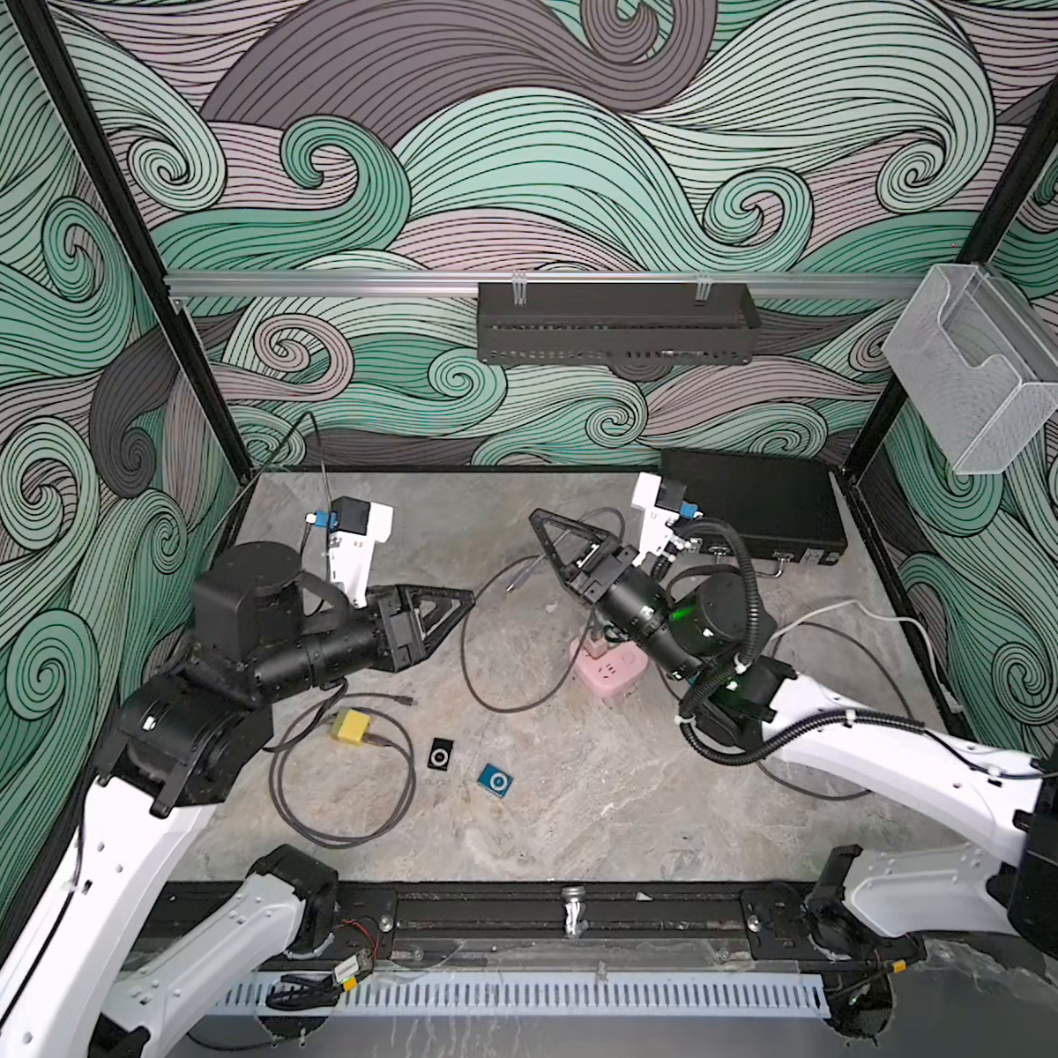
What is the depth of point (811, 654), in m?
0.989
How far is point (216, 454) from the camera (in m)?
1.186
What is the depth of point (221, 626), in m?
0.422
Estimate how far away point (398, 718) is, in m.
0.919
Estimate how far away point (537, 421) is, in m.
1.204
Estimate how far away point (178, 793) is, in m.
0.393
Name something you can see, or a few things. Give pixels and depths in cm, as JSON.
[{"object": "black mp3 player", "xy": [440, 756], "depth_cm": 87.3}, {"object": "blue mp3 player", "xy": [495, 779], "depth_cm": 85.2}, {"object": "white power strip cord", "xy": [830, 607], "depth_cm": 96.8}, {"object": "yellow charger adapter", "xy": [346, 722], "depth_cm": 89.4}]
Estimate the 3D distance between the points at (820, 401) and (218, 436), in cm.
110.8
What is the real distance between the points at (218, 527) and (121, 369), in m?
0.364
